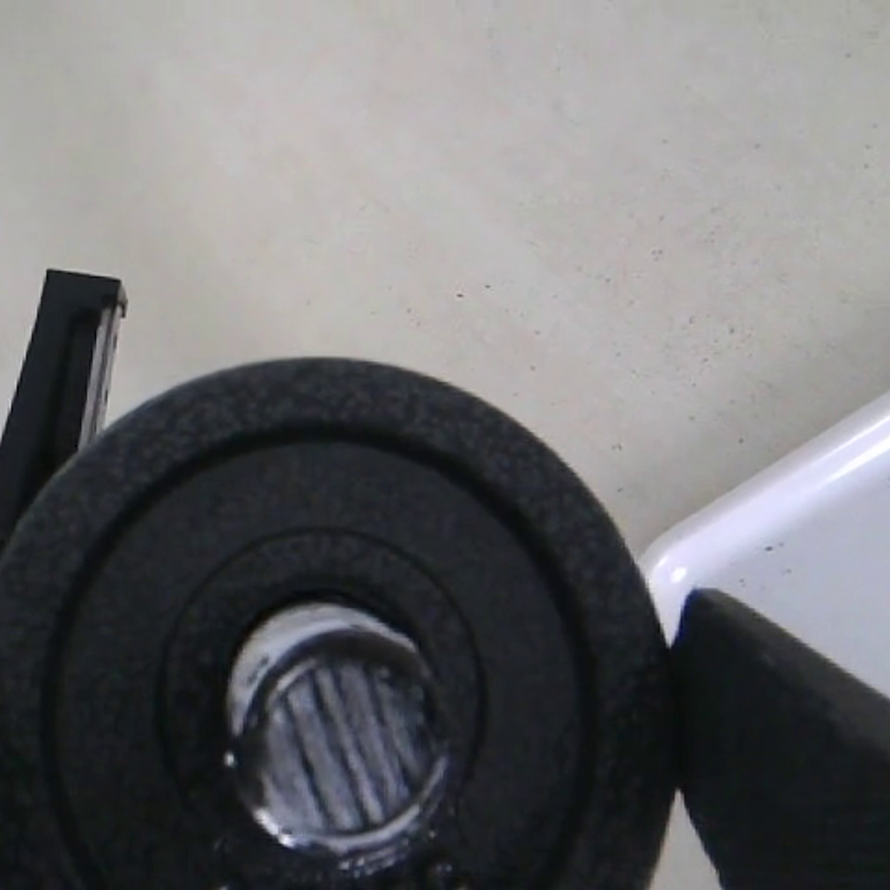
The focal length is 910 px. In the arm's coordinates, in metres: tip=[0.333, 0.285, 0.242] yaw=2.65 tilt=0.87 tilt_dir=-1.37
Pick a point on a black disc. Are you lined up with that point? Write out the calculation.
Black disc: at (323, 486)
Going straight down, the gripper lands at: (327, 649)
Gap right in the image ≈ 0.011 m
Gap up in the image ≈ 0.018 m
Image right, in the arm's axes = (cos(yaw), sin(yaw)) = (cos(2.65), sin(2.65)) = (-0.882, 0.472)
Image up, in the arm's axes = (-sin(yaw), cos(yaw)) = (-0.472, -0.882)
Move = gap right × image right + gap up × image up = 0.011 × (-0.882, 0.472) + 0.018 × (-0.472, -0.882) = (-0.018, -0.011) m
New position = tip + move = (0.333, 0.285) + (-0.018, -0.011) = (0.315, 0.274) m
Distance to move = √((-0.018)² + (-0.011)²) = 0.021 m
Lined up (within 0.02 m)? 0.021 ≥ 0.02, so no
